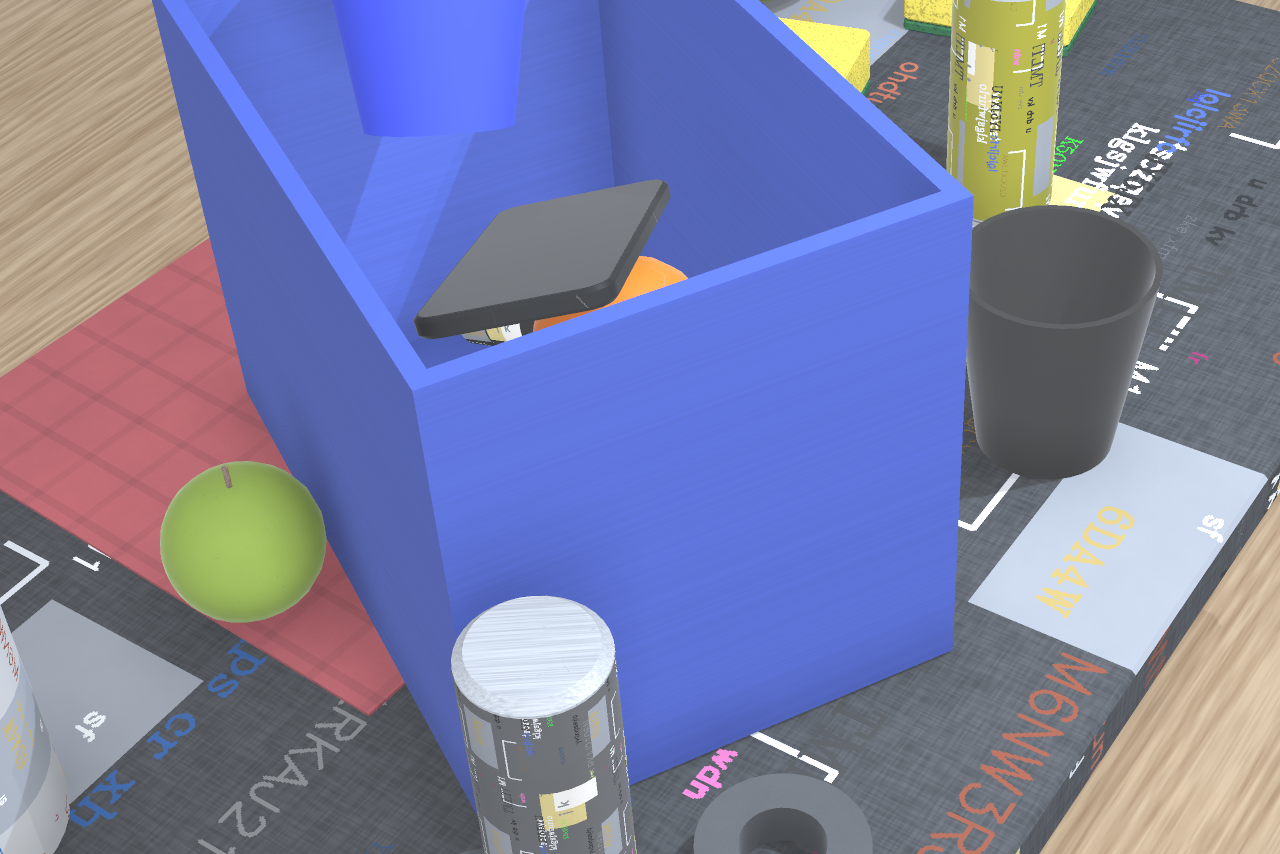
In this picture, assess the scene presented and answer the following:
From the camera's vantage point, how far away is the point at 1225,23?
46.92 inches

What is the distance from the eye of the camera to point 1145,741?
164.6cm

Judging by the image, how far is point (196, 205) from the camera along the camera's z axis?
2.29 m

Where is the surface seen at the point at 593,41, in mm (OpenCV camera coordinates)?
(-21, -175, 959)

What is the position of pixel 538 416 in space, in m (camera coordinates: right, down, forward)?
(-0.032, -0.003, 0.673)

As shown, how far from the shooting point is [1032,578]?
0.88 metres

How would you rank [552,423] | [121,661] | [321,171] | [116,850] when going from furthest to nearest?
[321,171], [121,661], [116,850], [552,423]

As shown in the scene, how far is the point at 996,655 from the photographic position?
844 millimetres

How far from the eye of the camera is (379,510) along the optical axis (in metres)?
0.77

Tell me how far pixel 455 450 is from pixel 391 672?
0.22 meters

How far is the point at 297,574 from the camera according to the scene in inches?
33.70

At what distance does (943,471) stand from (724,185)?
0.17 meters

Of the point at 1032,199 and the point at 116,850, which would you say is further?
the point at 1032,199

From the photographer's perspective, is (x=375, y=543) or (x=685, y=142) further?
(x=685, y=142)

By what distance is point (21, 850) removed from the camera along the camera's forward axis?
77.3 centimetres

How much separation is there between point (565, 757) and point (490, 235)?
0.812 ft

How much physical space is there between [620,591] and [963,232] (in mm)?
171
